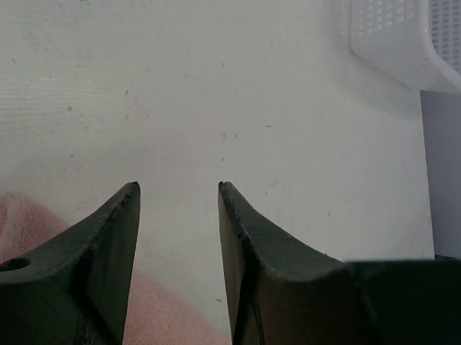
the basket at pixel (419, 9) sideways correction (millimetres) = right: 241
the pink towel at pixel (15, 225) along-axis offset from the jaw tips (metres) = 0.013
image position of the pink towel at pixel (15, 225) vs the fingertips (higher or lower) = lower
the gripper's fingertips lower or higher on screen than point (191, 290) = higher
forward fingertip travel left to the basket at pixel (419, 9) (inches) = 10.2
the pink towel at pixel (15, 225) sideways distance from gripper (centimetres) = left: 9.7
